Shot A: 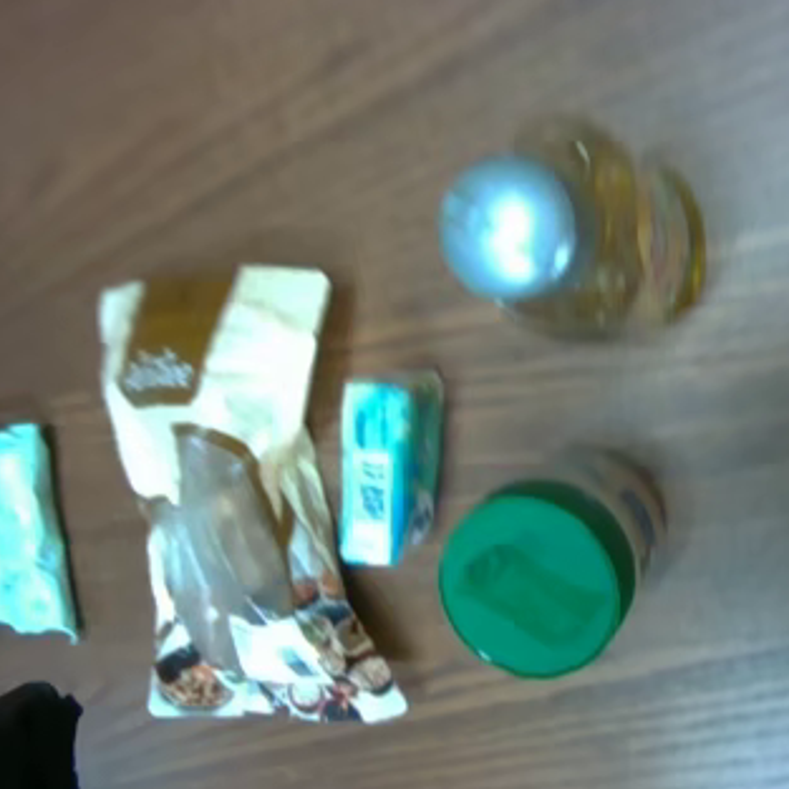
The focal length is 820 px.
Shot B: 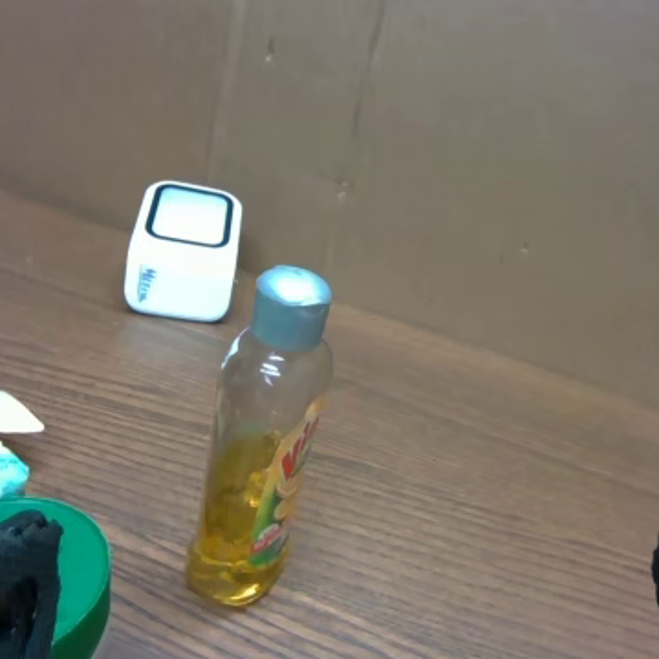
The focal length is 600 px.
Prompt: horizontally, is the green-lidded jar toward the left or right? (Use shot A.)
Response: Right

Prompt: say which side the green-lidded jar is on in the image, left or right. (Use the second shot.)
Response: Left

